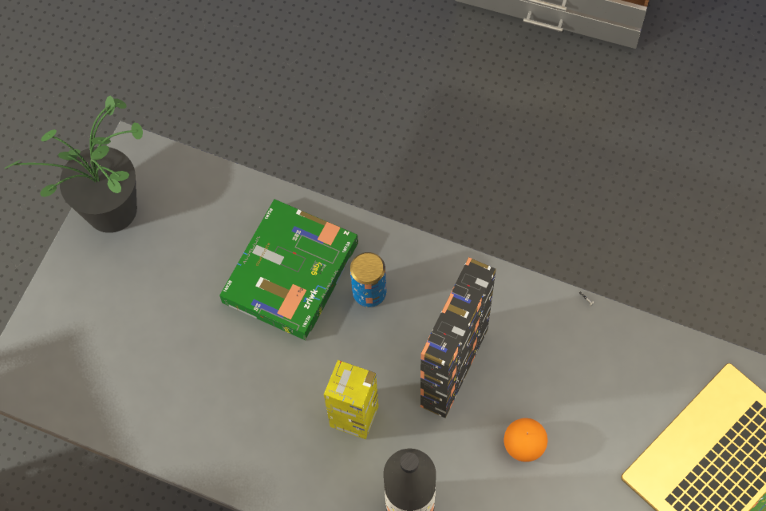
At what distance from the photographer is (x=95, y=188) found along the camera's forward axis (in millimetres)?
2603

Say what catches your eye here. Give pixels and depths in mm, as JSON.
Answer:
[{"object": "box", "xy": [351, 399], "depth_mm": 2354}, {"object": "can", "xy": [368, 279], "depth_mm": 2525}]

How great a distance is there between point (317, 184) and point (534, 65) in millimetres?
668

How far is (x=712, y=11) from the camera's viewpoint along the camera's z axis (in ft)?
12.026

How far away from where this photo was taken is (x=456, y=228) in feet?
11.225

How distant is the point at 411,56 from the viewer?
3630 mm

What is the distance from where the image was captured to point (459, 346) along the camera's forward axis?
2.288 m

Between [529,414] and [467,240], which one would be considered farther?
[467,240]

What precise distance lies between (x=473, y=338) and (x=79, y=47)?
1.719m

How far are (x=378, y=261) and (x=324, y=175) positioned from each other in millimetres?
986

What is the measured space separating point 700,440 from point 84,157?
1284 millimetres

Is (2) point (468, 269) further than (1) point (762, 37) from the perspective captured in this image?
No

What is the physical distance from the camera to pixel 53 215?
11.355ft

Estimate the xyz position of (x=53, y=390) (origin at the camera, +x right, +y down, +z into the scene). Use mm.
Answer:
(-627, 257, 2579)

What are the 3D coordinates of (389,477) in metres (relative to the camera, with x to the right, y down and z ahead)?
(0.011, 0.365, 2.241)

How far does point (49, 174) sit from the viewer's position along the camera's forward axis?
3.509 meters

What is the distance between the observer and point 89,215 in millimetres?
2597

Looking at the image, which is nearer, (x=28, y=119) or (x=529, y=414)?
(x=529, y=414)
